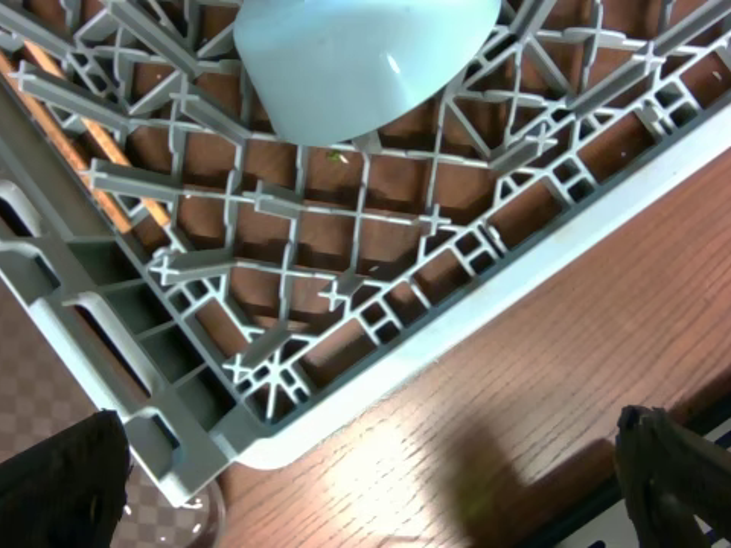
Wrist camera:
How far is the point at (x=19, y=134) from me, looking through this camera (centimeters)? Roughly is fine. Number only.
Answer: 27
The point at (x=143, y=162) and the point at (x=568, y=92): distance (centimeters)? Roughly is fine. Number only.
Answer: 25
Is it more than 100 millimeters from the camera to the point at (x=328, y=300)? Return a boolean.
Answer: true
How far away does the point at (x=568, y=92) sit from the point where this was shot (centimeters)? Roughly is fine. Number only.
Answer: 26
